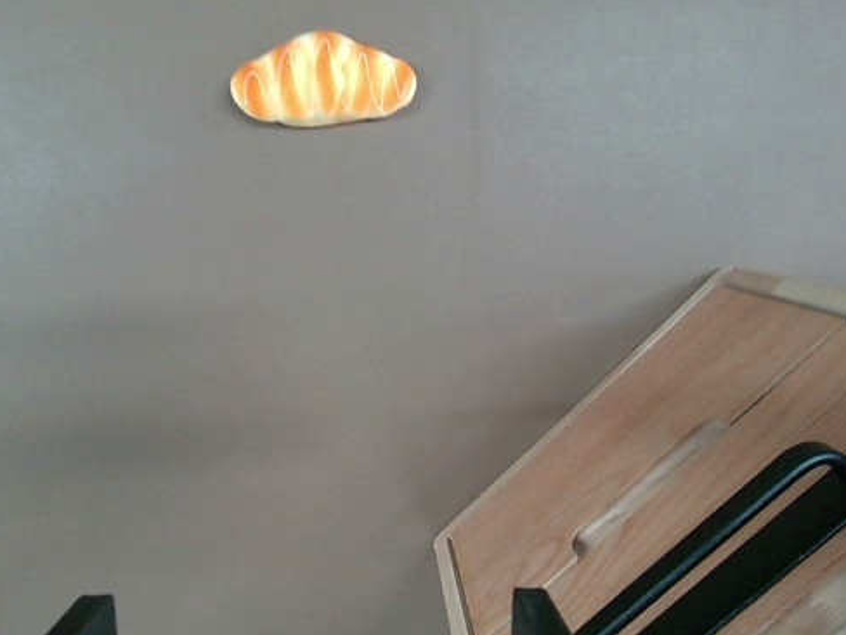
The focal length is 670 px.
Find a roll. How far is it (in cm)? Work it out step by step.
Position in the image: (325, 77)
Edge pixels: (229, 90), (411, 67)
Apparent size = sqrt((411 - 229)**2 + (90 - 67)**2) = 183 px
True size ~ 13.3 cm
Distance from the camera = focal length * true size / apparent size = 670 * 13.3 / 183 = 48.7 cm
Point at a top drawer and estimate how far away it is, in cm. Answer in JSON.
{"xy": [841, 422], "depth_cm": 33.7}
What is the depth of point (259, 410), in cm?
56.3
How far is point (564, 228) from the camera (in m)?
0.531
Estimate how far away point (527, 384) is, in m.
0.559
